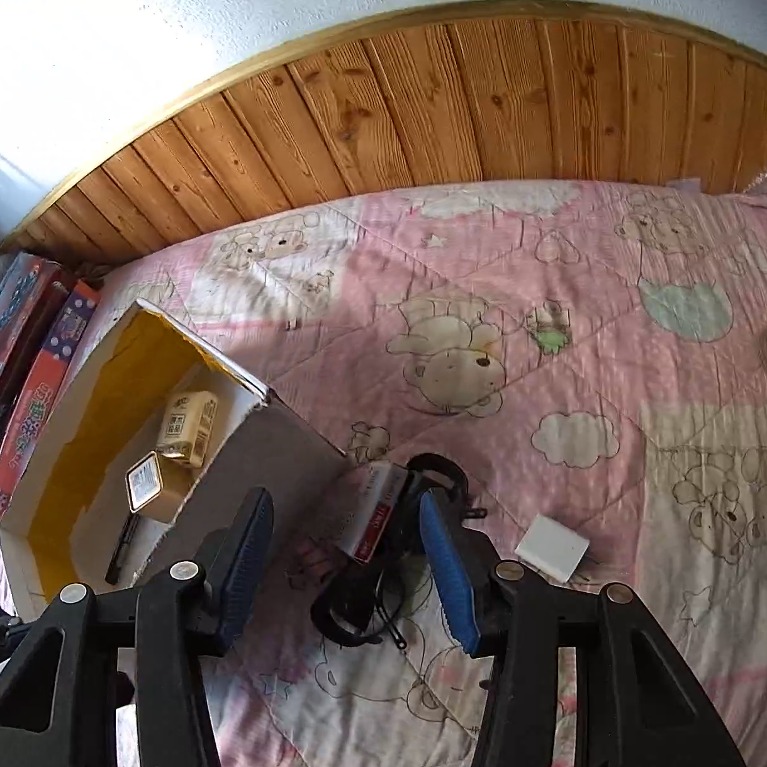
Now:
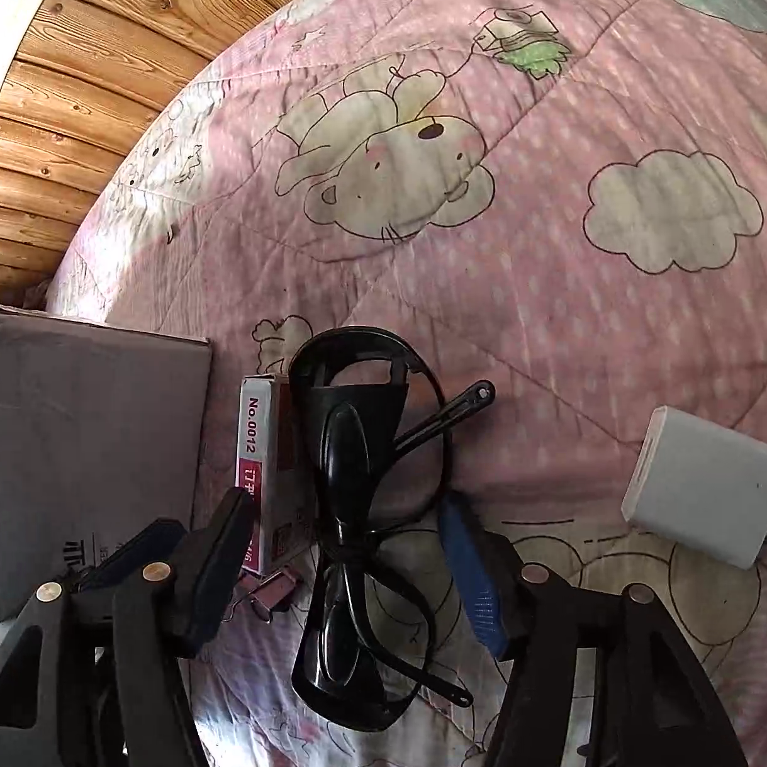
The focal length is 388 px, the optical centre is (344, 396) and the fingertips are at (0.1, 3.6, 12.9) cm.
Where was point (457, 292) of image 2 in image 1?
[467, 446]
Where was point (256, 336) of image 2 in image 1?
[354, 428]
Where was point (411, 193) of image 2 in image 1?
[462, 391]
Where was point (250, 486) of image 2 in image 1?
[374, 520]
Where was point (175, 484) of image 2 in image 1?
[286, 487]
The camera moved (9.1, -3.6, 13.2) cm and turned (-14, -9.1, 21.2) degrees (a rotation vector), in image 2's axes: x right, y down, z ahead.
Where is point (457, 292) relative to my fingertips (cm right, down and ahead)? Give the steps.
In image 1: (467, 446)
Lens distortion: too large to triangulate
Depth by eye ≈ 11.9 cm
Right of the camera ≈ 3.7 cm
Down from the camera ≈ -3.4 cm
From the fingertips = (right, down, depth) − fingertips = (3.7, -3.4, 11.9) − (0.1, 3.6, 12.9) = (3.6, -7.0, -1.0) cm
Between the fingers? no
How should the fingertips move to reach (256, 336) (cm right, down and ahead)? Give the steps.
In image 1: (354, 428)
Lens distortion: small
Corrected for the turn = (354, 428) rotated by (14, 9.1, -21.2) degrees = (409, 317)
Shift in x = 409 − 256 = 153 px
Pixels from centre = 409 − 344 = 65 px
Depth = (focal length × move right − pixels from centre × move ahead) / shift = (388 × 9.1 − 65 × 13.2) / 153 = (3530.8 − 858) / 153 = 2672.8 / 153 = 17.5 cm
Right of the camera ≈ -4.1 cm
Down from the camera ≈ -2.8 cm
From the fingertips = (right, down, depth) − fingertips = (-4.1, -2.8, 17.5) − (0.1, 3.6, 12.9) = (-4.2, -6.4, 4.6) cm
Between the fingers? no
